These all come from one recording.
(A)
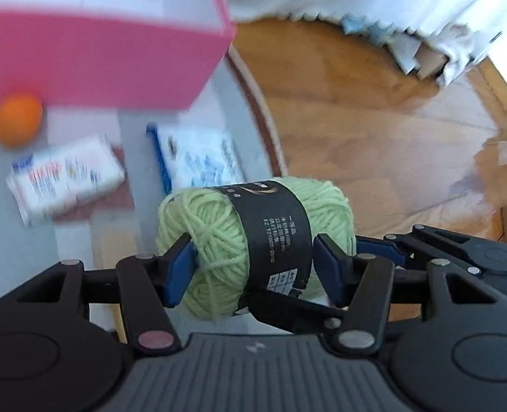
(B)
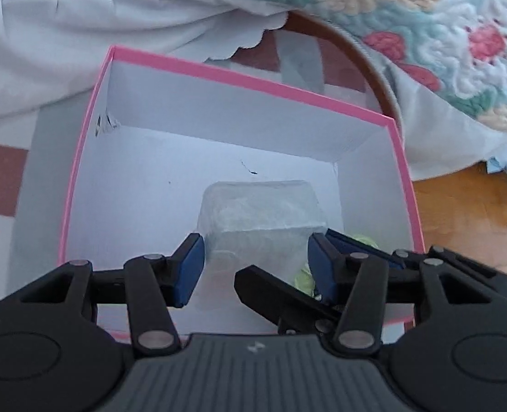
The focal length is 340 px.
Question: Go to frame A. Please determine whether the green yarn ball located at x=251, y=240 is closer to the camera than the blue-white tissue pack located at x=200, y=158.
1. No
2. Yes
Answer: 2. Yes

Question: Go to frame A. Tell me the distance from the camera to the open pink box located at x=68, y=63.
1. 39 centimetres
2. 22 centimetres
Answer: 2. 22 centimetres

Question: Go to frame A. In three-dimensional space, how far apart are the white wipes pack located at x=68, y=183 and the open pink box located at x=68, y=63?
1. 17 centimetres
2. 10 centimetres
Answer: 2. 10 centimetres

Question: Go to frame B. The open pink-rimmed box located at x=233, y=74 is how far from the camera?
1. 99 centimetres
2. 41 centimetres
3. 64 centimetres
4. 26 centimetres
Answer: 4. 26 centimetres

